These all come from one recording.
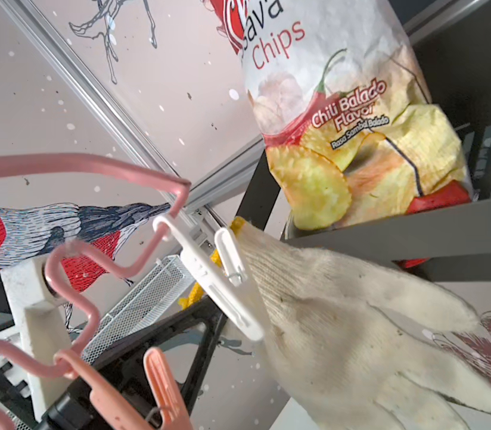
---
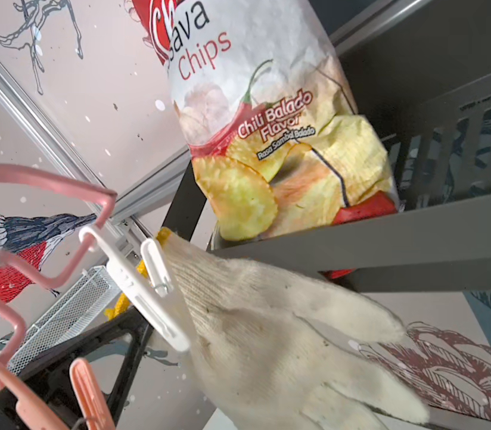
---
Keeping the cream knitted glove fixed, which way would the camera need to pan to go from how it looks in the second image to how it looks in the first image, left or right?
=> Left
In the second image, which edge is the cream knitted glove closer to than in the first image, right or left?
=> Left
